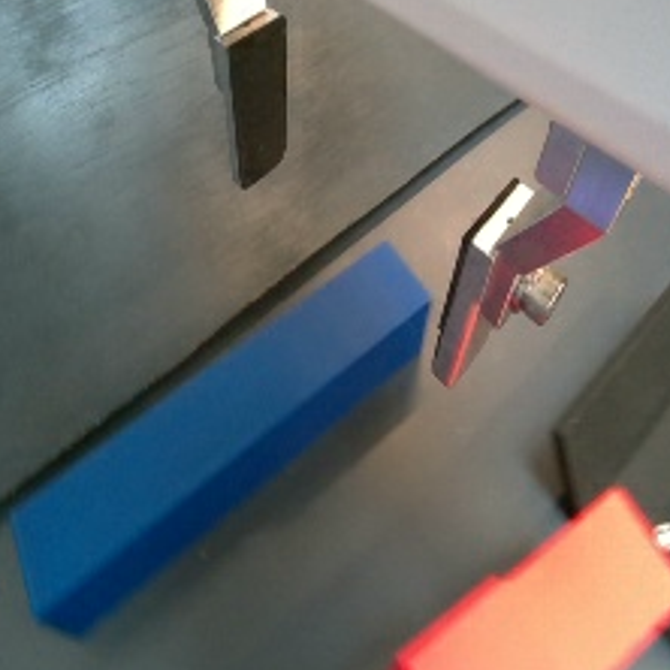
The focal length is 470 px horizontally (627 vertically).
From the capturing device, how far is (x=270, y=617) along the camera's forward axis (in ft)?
0.68

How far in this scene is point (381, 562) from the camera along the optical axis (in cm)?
21.7

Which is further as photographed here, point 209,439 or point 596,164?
point 209,439

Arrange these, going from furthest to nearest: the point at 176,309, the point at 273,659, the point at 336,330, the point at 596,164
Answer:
the point at 176,309
the point at 336,330
the point at 273,659
the point at 596,164

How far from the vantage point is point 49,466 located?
0.23 m

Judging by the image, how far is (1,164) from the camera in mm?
215

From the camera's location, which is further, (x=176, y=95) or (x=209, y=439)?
(x=176, y=95)

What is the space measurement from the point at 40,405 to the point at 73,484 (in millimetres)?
51

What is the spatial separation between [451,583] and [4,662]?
0.650 ft

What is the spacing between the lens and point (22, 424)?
22.2 cm

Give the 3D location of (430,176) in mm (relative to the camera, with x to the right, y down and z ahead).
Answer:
(66, -82, 330)

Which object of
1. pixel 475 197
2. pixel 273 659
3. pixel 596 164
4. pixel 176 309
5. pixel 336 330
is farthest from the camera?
pixel 475 197

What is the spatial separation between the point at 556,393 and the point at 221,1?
0.21m

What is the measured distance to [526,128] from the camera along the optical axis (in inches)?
13.87

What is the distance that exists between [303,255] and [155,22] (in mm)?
121

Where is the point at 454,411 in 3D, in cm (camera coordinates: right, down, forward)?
(6.3, 3.1, 25.1)

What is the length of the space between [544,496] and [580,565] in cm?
8.2

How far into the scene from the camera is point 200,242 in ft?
0.84

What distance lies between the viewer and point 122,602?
208 millimetres

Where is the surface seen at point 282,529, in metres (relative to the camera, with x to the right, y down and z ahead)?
(-0.025, 0.070, 0.224)

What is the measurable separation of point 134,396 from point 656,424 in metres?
0.27

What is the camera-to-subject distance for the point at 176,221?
9.86 inches

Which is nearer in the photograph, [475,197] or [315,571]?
[315,571]
